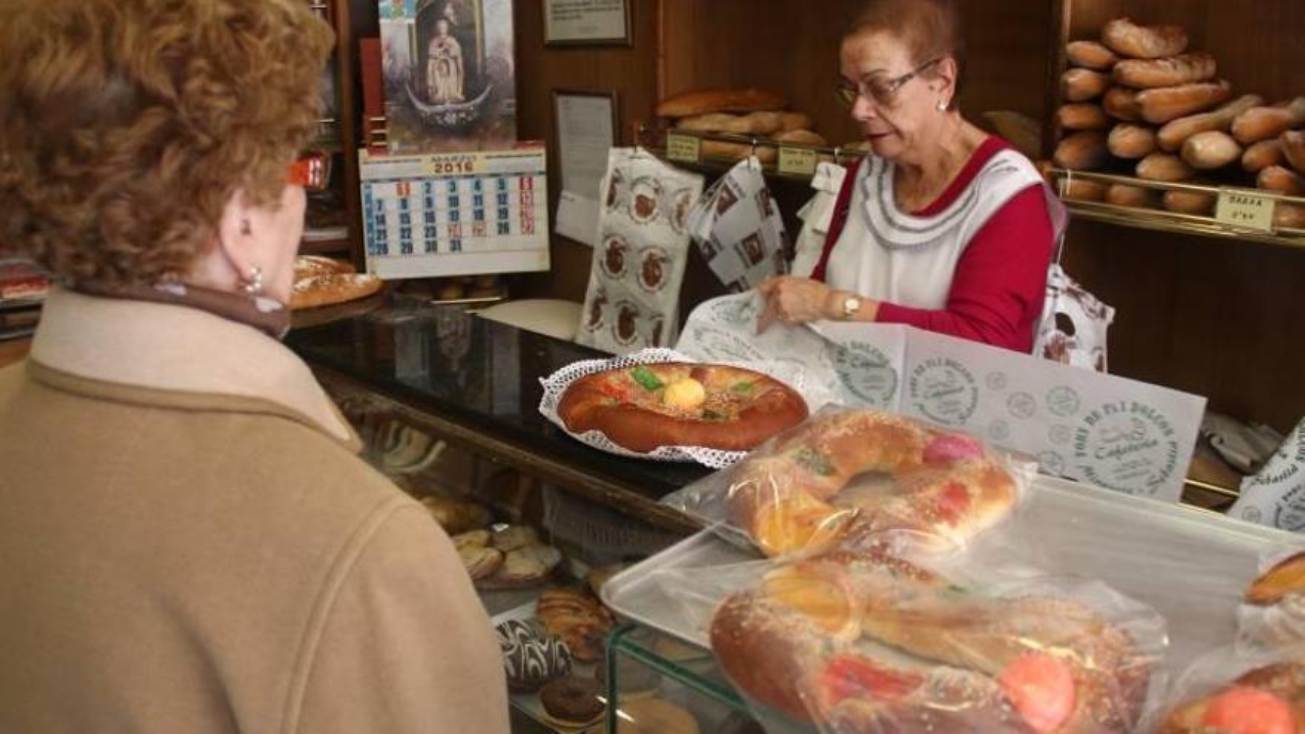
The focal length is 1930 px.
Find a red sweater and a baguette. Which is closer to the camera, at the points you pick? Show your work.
Red sweater: at (983, 264), depth ≈ 249.3 cm
Baguette: at (719, 103), depth ≈ 338.6 cm
Depths: 249.3 < 338.6
Closer: red sweater
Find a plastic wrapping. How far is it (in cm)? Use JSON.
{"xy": [859, 485], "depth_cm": 174.1}
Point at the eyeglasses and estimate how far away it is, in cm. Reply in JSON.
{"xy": [878, 86], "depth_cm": 255.9}
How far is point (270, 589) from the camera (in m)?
1.510
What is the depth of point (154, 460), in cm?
152.4
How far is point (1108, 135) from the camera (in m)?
2.642
